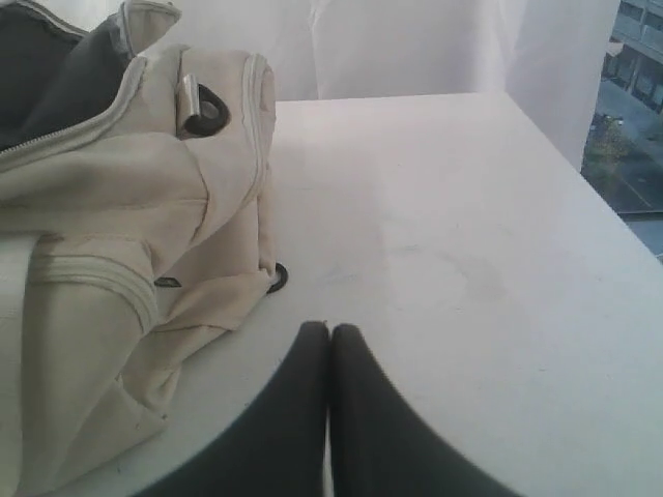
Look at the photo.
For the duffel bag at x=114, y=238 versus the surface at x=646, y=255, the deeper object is the surface at x=646, y=255.
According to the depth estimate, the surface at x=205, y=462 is 2.5 inches from the camera.
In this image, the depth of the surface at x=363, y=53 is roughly 29.5 inches.
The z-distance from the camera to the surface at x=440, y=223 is 17.9 inches.
